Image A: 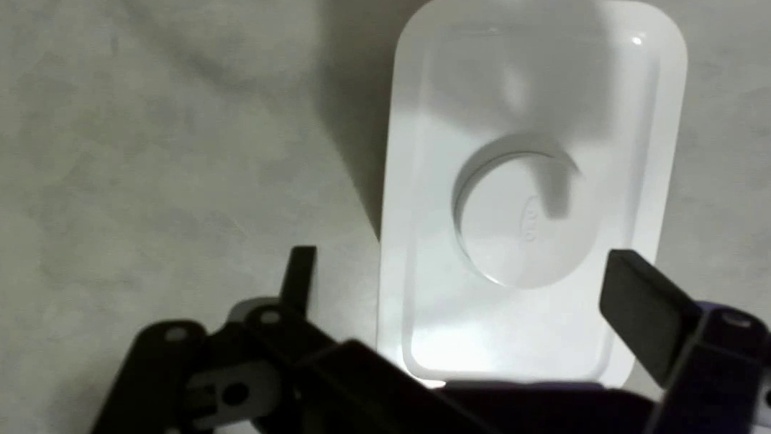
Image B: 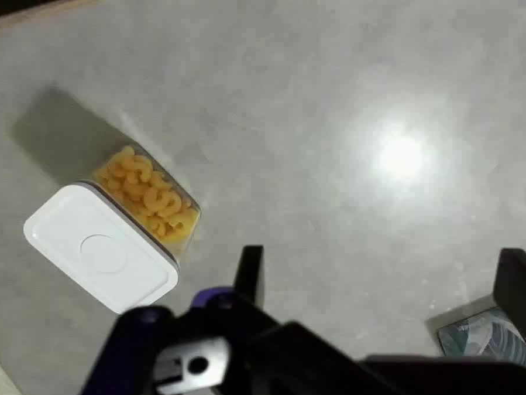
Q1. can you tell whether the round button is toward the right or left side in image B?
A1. left

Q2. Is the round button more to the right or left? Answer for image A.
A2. right

